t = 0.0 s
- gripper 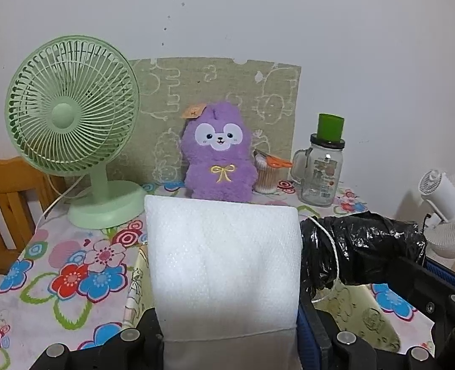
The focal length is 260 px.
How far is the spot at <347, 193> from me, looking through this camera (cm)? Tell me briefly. Maybe 59cm.
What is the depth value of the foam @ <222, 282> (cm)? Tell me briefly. Somewhere near 8cm.
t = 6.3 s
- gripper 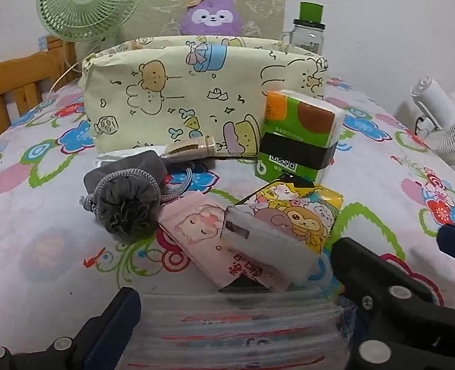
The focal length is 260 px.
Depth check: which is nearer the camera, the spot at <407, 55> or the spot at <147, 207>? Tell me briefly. It's the spot at <147, 207>.
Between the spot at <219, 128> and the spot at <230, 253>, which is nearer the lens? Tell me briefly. The spot at <230, 253>, by the look of it.
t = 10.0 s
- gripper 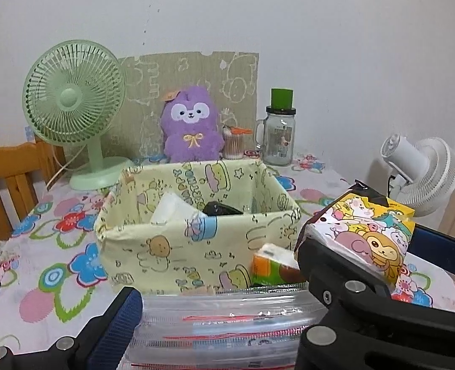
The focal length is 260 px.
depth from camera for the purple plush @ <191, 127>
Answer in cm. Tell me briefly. 59cm.
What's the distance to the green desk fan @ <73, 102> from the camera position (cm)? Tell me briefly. Roughly 41cm from the viewpoint.
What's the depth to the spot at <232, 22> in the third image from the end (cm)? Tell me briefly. Its depth is about 48cm.
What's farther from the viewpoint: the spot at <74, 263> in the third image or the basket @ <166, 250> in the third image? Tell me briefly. It's the spot at <74, 263> in the third image.
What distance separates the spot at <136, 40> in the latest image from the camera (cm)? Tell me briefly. Around 58cm.
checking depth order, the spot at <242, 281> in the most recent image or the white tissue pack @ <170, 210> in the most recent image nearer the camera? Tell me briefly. The closer one is the spot at <242, 281> in the most recent image.
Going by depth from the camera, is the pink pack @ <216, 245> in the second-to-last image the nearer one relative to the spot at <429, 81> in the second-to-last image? Yes.
